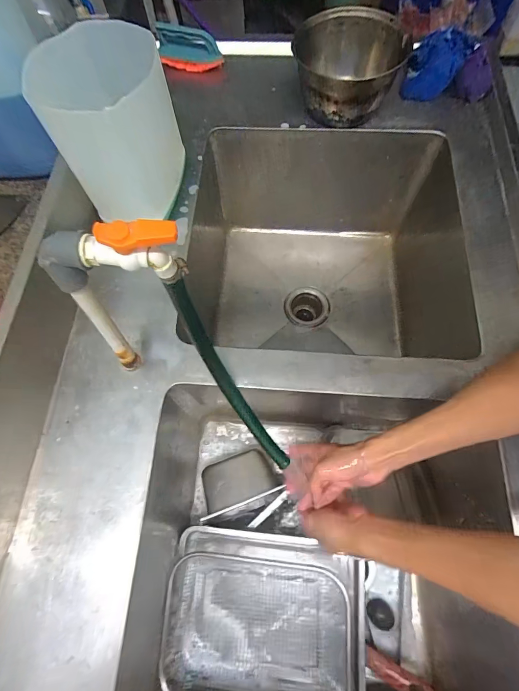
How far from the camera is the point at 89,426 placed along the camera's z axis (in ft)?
1.537

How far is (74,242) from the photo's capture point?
29.0 centimetres

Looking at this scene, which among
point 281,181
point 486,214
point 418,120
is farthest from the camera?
point 281,181

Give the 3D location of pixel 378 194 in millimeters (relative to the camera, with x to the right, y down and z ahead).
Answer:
(284, -361, 808)

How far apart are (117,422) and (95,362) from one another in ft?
0.326

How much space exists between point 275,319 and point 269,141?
393mm

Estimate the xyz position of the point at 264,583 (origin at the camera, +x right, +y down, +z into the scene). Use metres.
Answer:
(0.010, 0.424, 0.603)

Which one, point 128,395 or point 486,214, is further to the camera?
point 486,214

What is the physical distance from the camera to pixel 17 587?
16.34 inches

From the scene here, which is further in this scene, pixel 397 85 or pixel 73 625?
pixel 397 85

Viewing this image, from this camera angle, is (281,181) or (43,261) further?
(281,181)

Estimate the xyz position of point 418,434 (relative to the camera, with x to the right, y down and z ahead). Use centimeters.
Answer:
(19.5, 10.9, 41.7)

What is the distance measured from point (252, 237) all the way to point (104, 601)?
81.0cm

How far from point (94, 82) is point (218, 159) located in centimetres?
29.3

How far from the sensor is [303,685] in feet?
1.805

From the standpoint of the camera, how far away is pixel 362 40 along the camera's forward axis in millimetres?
623

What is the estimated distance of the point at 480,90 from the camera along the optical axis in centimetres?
65.6

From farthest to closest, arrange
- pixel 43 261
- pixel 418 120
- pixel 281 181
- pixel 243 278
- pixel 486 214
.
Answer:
1. pixel 243 278
2. pixel 281 181
3. pixel 418 120
4. pixel 486 214
5. pixel 43 261

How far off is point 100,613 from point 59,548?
3.58 inches

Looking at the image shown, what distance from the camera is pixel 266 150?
712mm

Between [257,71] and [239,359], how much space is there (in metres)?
0.654

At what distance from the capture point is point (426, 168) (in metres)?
0.727

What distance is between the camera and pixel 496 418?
371 millimetres
